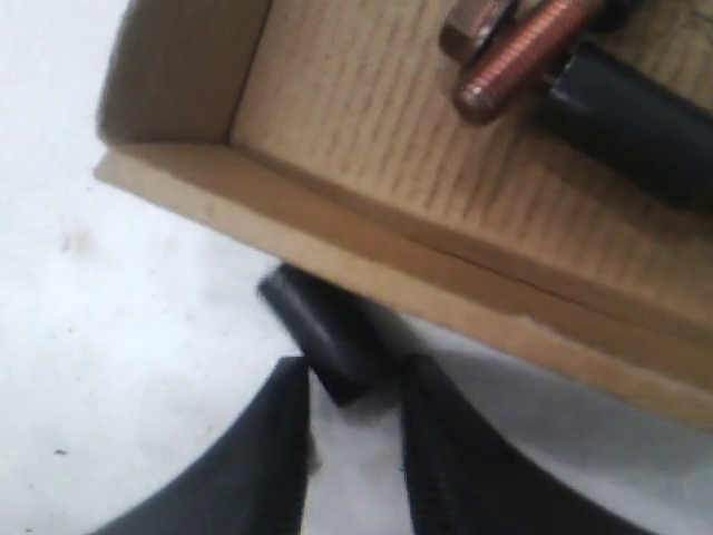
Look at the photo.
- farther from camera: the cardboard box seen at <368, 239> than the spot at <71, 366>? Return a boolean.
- False
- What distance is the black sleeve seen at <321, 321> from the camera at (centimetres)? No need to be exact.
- About 12 centimetres
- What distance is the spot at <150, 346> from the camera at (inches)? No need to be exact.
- About 5 inches
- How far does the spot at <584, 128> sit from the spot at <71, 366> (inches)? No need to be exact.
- About 5 inches
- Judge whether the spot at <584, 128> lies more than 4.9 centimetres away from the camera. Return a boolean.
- True
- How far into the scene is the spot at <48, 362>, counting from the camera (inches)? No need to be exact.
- About 6 inches
